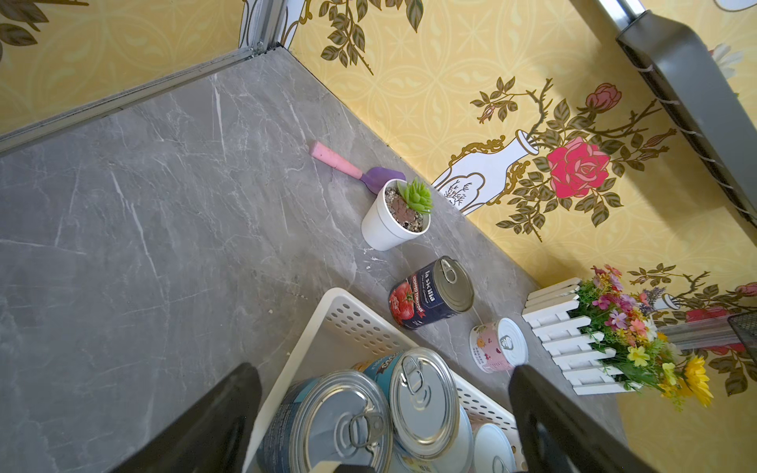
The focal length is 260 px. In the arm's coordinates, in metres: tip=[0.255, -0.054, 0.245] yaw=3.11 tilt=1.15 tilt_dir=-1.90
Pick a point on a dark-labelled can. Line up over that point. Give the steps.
Dark-labelled can: at (332, 419)
Where the gripper would land: (268, 401)
Gap right in the picture ≈ 0.044 m
Gap up in the picture ≈ -0.011 m
Picture right, in the arm's axes = (cos(yaw), sin(yaw)) = (cos(3.11), sin(3.11)) = (-1.000, 0.032)
Picture up, in the arm's axes = (-sin(yaw), cos(yaw)) = (-0.032, -1.000)
Move = gap right × picture right + gap up × picture up = 0.044 × (-1.000, 0.032) + (-0.011) × (-0.032, -1.000) = (-0.044, 0.012) m
Target = tip + move = (0.255, -0.054) + (-0.044, 0.012) = (0.211, -0.042) m
Distance to move = √((-0.044)² + 0.012²) = 0.046 m
Lined up before the move (within 0.02 m)? 0.046 ≥ 0.02, so no
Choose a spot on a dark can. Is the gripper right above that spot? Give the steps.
Dark can: at (432, 296)
Where the gripper would land: (268, 401)
Gap right in the picture ≈ 0.178 m
Gap up in the picture ≈ 0.114 m
Picture right, in the arm's axes = (cos(yaw), sin(yaw)) = (cos(3.11), sin(3.11)) = (-1.000, 0.032)
Picture up, in the arm's axes = (-sin(yaw), cos(yaw)) = (-0.032, -1.000)
Move = gap right × picture right + gap up × picture up = 0.178 × (-1.000, 0.032) + 0.114 × (-0.032, -1.000) = (-0.182, -0.108) m
Target = tip + move = (0.255, -0.054) + (-0.182, -0.108) = (0.073, -0.162) m
Distance to move = √((-0.182)² + (-0.108)²) = 0.212 m
Lined up (within 0.02 m)? 0.212 ≥ 0.02, so no
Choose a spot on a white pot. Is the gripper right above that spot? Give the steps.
White pot: at (385, 233)
Where the gripper would land: (268, 401)
Gap right in the picture ≈ 0.131 m
Gap up in the picture ≈ 0.209 m
Picture right, in the arm's axes = (cos(yaw), sin(yaw)) = (cos(3.11), sin(3.11)) = (-1.000, 0.032)
Picture up, in the arm's axes = (-sin(yaw), cos(yaw)) = (-0.032, -1.000)
Move = gap right × picture right + gap up × picture up = 0.131 × (-1.000, 0.032) + 0.209 × (-0.032, -1.000) = (-0.138, -0.205) m
Target = tip + move = (0.255, -0.054) + (-0.138, -0.205) = (0.117, -0.259) m
Distance to move = √((-0.138)² + (-0.205)²) = 0.247 m
Lined up (within 0.02 m)? 0.247 ≥ 0.02, so no
